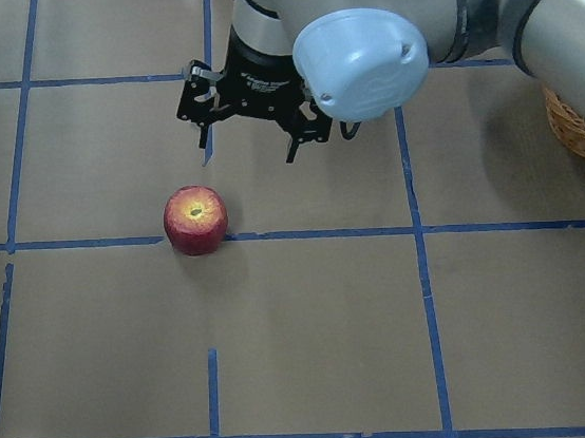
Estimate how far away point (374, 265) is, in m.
0.860
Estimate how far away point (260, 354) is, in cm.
82.6
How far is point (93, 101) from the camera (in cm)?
97.8
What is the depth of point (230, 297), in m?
0.852
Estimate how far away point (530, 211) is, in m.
0.875
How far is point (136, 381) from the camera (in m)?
0.820
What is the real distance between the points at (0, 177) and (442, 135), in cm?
56.1
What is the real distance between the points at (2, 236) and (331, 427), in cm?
44.8
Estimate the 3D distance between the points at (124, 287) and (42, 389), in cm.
14.8
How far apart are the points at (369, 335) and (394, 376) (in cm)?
5.4
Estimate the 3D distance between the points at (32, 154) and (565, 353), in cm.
67.0
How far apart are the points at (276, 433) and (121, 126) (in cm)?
43.4
